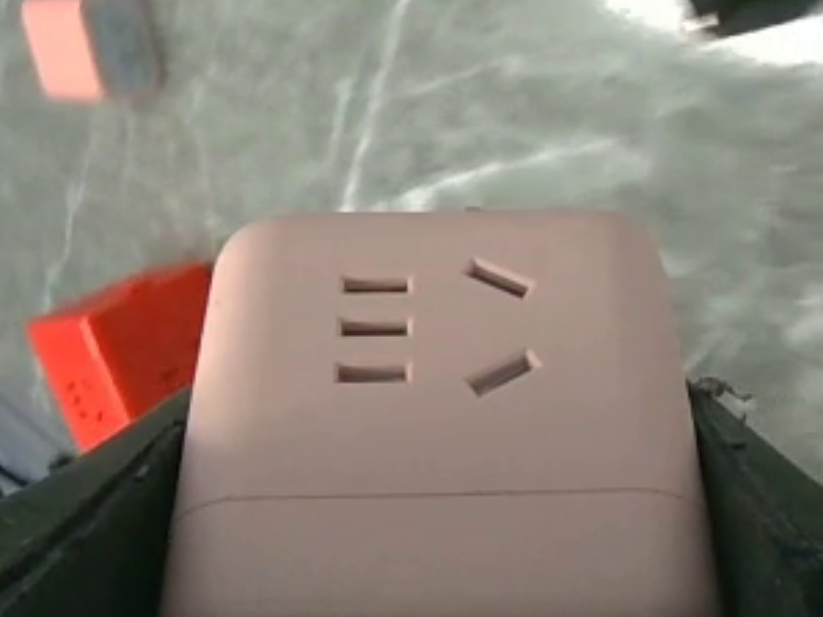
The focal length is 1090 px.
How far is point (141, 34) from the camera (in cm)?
40.3
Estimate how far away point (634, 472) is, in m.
0.113
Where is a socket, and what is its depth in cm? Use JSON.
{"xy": [439, 574], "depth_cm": 10.6}
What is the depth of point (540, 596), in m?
0.105
